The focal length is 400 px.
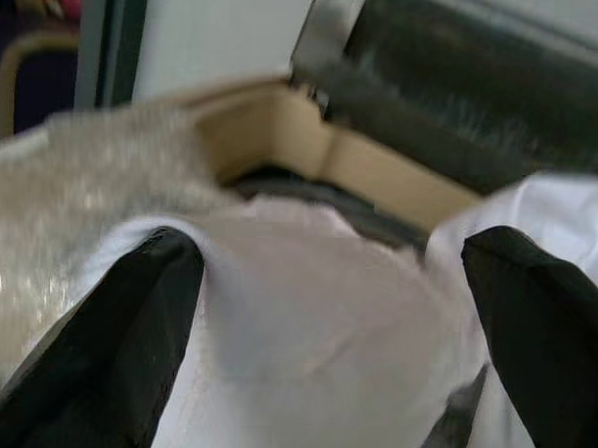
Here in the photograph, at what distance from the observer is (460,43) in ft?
1.33

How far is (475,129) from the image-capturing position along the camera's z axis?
1.390 ft

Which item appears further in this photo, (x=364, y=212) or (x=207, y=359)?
(x=364, y=212)

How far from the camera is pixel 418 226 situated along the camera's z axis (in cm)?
47.0

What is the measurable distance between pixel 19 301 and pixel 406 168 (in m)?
0.38

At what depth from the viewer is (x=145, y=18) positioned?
69.1 centimetres

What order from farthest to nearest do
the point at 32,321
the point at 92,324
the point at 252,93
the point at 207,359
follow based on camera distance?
1. the point at 252,93
2. the point at 32,321
3. the point at 207,359
4. the point at 92,324

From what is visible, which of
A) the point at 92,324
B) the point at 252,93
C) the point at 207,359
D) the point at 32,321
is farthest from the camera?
the point at 252,93

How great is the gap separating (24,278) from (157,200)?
0.07 metres

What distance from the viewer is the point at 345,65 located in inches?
17.11

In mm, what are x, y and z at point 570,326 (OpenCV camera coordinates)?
(44, 16, 64)

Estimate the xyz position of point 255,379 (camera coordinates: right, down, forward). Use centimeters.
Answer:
(-1.2, 4.3, 11.0)

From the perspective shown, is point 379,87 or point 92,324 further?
point 379,87

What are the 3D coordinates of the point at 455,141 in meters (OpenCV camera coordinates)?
(0.170, -0.090, 0.429)

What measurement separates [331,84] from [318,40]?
4.8 cm

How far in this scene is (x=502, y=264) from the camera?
0.269ft

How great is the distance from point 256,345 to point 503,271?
0.208 feet

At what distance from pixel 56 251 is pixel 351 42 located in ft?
1.20

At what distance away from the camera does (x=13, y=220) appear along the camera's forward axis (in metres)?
0.18

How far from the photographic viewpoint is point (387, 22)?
41.3cm

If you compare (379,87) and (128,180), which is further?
(379,87)

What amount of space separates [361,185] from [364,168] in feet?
0.07

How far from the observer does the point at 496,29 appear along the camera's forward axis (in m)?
0.39
